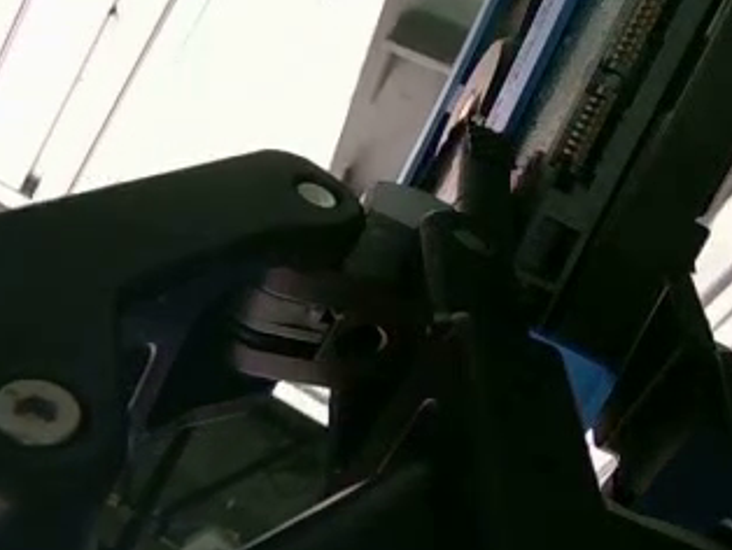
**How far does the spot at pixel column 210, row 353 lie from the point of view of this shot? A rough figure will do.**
105 millimeters, roughly.

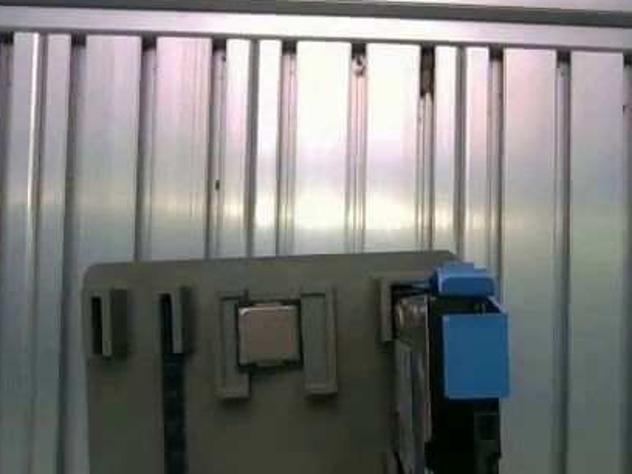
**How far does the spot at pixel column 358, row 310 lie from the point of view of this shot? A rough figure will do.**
337 millimeters, roughly.

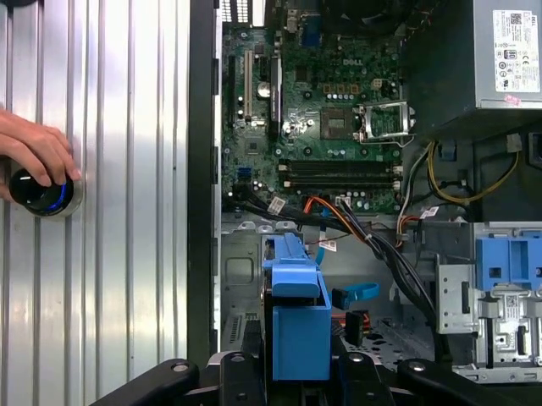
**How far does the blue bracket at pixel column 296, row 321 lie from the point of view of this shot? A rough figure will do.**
115 millimeters, roughly.

